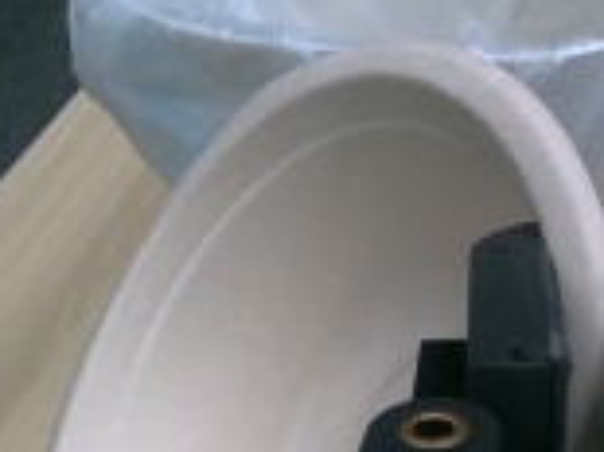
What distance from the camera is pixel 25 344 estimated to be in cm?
51.0

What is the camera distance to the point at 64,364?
49.3 centimetres

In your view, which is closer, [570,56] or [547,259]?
[547,259]

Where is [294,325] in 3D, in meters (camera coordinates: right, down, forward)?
(-0.001, 0.023, 0.199)

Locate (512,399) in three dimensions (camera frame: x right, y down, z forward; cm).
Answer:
(1.9, 1.6, 7.4)

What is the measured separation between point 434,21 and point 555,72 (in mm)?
212

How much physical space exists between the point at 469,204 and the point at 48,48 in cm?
173.6

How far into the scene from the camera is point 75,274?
1.735 ft

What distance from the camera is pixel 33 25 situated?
1.850 metres

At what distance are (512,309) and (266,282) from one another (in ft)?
0.393

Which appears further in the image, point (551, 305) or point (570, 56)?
point (570, 56)

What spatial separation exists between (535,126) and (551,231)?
2.5cm

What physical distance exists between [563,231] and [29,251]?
19.40 inches

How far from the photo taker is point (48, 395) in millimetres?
485

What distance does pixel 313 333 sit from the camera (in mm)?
198

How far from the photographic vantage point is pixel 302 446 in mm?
195

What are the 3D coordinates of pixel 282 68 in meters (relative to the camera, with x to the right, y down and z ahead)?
(-0.004, -0.042, 0.230)

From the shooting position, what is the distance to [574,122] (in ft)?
0.684

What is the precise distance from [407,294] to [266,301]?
0.109ft

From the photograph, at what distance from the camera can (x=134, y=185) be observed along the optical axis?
22.04 inches
